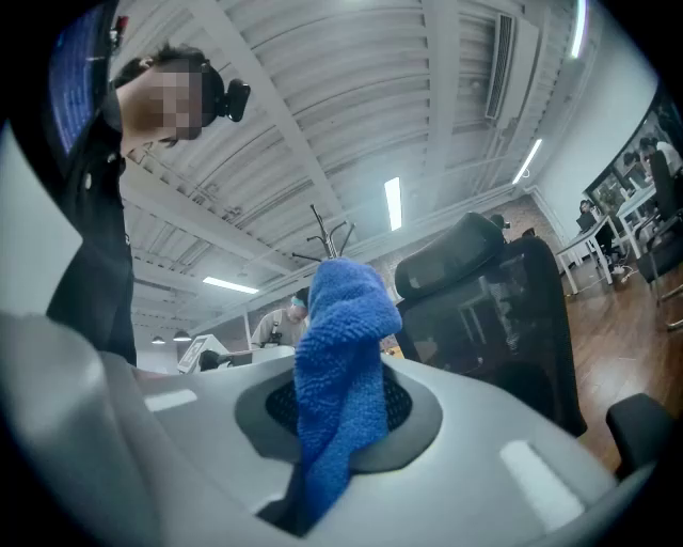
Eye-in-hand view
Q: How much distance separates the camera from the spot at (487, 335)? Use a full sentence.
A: The range from the camera to the spot at (487, 335) is 1.0 ft.
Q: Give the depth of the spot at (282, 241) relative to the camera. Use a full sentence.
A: Looking through the camera, the spot at (282, 241) is about 9.1 ft away.
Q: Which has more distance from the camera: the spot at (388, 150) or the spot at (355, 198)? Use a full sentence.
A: Comparing the spot at (355, 198) with the spot at (388, 150), the object at greater depth is the spot at (355, 198).
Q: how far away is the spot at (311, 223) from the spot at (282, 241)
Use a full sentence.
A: From the spot at (282, 241) to the spot at (311, 223) it is 2.1 ft.
